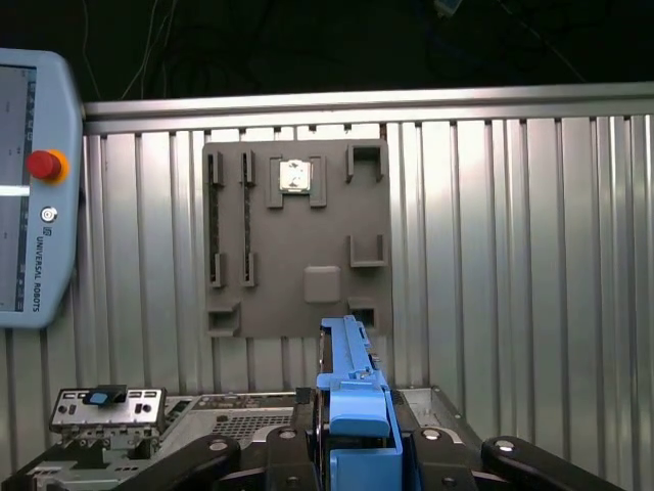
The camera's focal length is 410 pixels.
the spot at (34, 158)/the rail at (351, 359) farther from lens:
the spot at (34, 158)
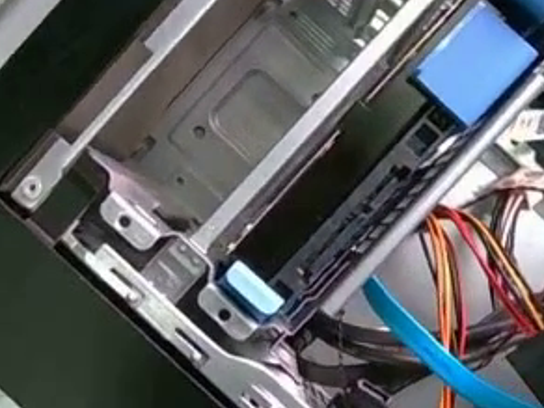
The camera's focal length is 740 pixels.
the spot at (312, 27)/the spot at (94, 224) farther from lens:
the spot at (312, 27)
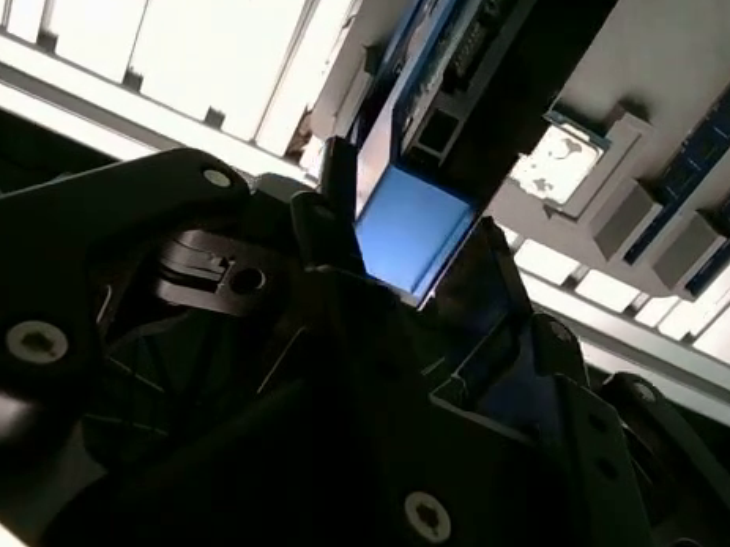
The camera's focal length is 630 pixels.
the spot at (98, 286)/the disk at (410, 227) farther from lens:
the disk at (410, 227)
